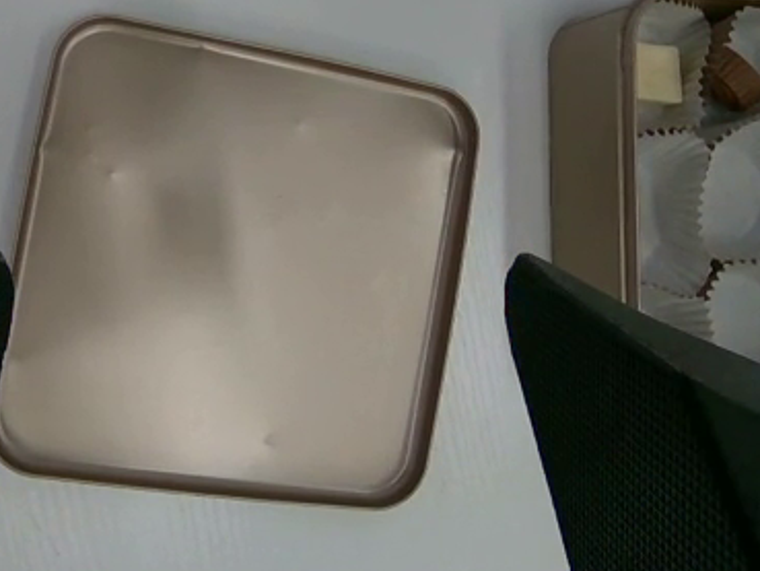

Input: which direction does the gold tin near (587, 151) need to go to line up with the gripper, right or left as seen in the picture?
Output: Left.
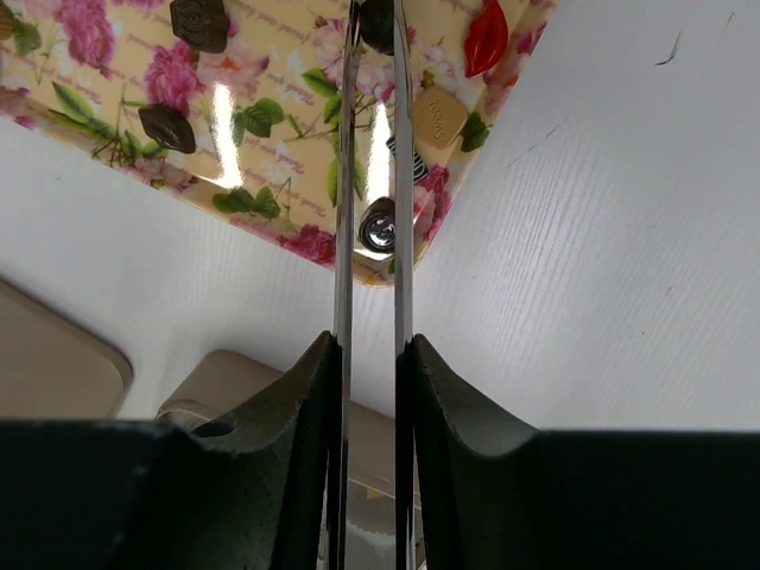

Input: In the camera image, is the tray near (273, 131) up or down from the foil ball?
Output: Up.
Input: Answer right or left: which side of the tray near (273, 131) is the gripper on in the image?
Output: Right.
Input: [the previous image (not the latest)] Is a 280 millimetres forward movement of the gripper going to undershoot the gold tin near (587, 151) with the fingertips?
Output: No.
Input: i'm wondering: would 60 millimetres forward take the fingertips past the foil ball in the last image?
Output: No.
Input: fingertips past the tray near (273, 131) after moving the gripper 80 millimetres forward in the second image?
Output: No.
